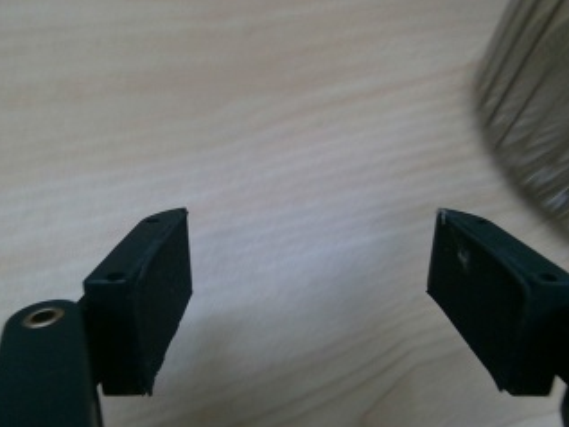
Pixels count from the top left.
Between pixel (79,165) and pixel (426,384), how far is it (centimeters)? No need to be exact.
14
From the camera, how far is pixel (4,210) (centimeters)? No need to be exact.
13
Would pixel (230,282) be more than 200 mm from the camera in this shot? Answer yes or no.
No
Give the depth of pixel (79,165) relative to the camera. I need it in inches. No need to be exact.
6
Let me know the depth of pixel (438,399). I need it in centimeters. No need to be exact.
11
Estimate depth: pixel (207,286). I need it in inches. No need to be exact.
5
